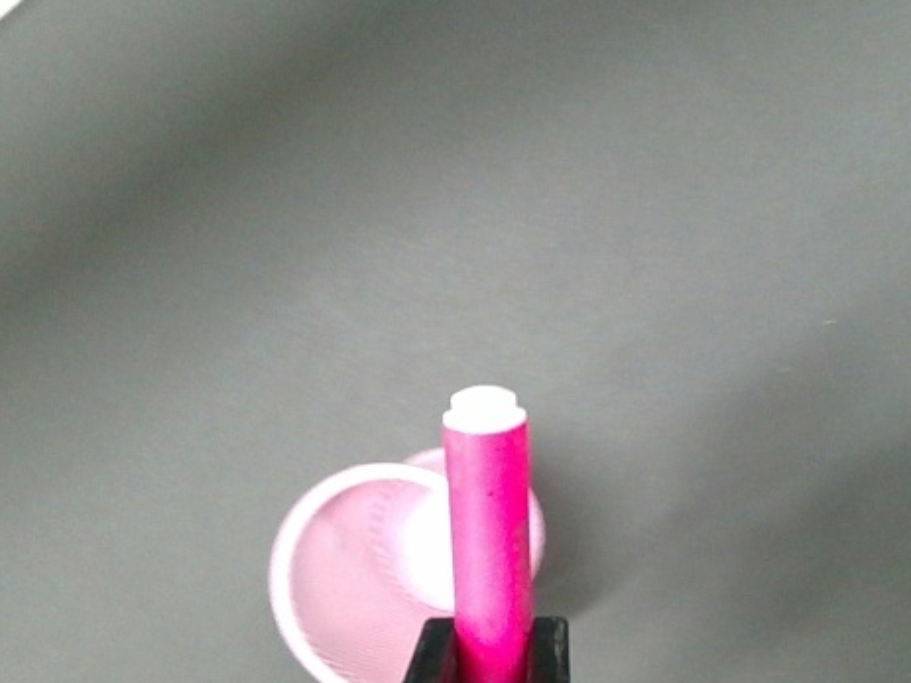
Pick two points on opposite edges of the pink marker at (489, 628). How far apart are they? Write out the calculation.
True size ≈ 1.5 cm
Edge pixels: (456, 630), (533, 626)
Size in the image = √((533 − 456)² + (630 − 626)²) = 77 px
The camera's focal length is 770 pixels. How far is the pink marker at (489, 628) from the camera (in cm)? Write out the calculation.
Distance = focal length × true size / size in the image = 770 × 1.5 / 77 = 15.0 cm
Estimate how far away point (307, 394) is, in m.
0.36
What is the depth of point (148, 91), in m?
0.37
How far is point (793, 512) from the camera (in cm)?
34.3
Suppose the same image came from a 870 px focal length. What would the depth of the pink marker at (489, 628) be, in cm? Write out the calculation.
Distance = focal length × true size / size in the image = 870 × 1.5 / 77 = 16.9 cm
